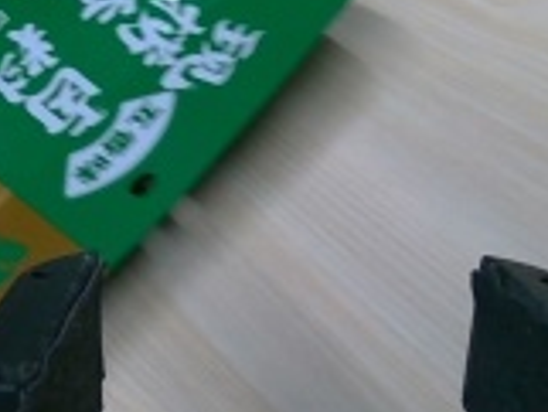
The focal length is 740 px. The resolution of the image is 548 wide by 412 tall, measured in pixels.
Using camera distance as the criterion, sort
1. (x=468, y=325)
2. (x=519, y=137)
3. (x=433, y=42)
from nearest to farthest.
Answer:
(x=468, y=325)
(x=519, y=137)
(x=433, y=42)

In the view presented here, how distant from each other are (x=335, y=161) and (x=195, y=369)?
0.217 ft

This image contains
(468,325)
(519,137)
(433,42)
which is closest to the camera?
(468,325)

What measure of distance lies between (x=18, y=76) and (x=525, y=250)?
6.04 inches

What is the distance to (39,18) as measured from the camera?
0.772 feet

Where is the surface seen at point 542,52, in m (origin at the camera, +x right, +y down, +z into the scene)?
(0.070, -0.040, 0.204)

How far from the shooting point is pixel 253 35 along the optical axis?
21.0cm

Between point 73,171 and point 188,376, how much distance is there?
0.221 ft

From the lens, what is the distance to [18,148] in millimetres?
214

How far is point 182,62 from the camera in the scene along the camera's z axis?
0.215 meters

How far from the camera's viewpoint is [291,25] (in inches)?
8.13

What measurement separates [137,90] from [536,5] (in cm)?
11.3

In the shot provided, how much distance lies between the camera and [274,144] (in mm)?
206

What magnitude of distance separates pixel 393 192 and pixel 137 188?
0.065 metres

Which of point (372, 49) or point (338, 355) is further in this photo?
point (372, 49)

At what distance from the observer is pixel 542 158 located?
188 mm

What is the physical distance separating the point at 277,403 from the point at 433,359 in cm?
3.6

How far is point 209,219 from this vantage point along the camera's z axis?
0.197 m

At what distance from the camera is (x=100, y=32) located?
0.747 ft

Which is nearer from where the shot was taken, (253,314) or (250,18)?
(253,314)

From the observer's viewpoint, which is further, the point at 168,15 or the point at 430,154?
the point at 168,15

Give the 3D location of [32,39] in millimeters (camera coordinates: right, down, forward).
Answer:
(-76, -52, 231)

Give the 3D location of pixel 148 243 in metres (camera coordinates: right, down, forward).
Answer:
(-0.034, 0.010, 0.197)
